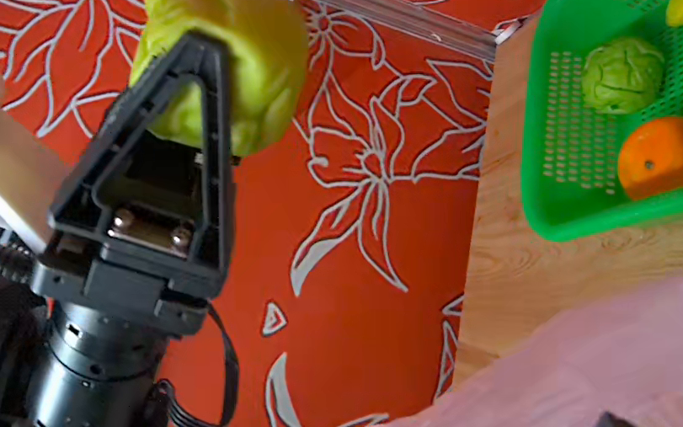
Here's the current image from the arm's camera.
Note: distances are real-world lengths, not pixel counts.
What is the direct line distance between pixel (130, 240) and pixel (0, 205)?
Answer:
approx. 59 mm
Work out how far pixel (130, 240) is from the camera's viewpoint.
Answer:
approx. 201 mm
What's the range from the camera to pixel (0, 205)?
Answer:
approx. 215 mm
